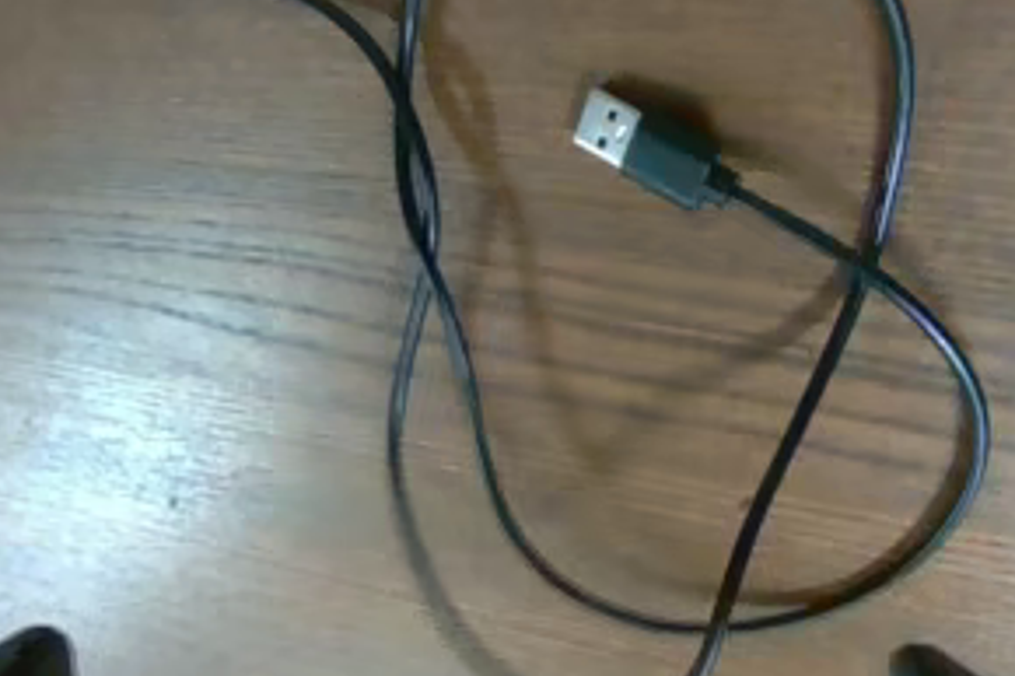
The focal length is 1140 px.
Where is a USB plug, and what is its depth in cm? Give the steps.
Position in the image: (642, 141)
Edge pixels: (582, 116), (729, 189)
Apparent span = √((729 − 582)² + (189 − 116)²) = 164 px
True span ≈ 3.3 cm
Depth = focal length × true span / apparent span = 1140 × 3.3 / 164 = 22.9 cm
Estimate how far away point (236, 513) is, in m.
0.315
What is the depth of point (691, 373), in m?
0.244
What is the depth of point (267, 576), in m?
0.320
